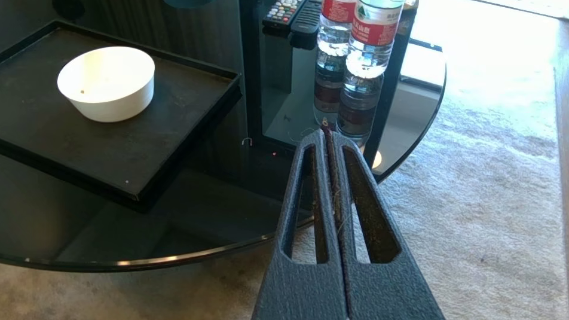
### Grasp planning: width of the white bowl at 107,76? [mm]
120 millimeters

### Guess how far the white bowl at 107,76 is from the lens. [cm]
54.4 centimeters

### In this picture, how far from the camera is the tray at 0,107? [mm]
517 millimeters

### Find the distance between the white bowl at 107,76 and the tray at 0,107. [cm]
14.1 centimeters

